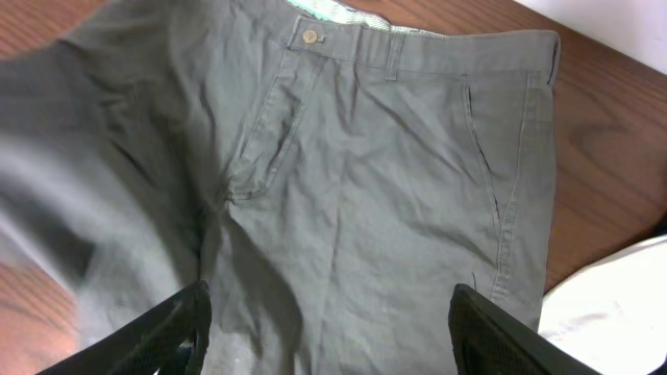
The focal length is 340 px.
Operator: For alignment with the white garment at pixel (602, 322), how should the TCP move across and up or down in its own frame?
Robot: right: 23.8cm, then down: 16.0cm
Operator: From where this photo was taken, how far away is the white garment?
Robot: ~29.4cm
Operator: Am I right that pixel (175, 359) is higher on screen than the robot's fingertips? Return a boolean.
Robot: false
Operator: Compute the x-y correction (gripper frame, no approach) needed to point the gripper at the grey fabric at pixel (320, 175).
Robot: left: 1.2cm, then down: 5.9cm
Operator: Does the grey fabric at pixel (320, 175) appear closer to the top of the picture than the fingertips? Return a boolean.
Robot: true
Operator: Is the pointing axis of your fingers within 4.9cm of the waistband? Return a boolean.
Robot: false
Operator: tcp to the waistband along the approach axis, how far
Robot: ~29.9cm
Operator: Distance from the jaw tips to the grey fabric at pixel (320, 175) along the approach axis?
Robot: ~23.8cm
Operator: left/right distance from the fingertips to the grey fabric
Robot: left: 1.2cm
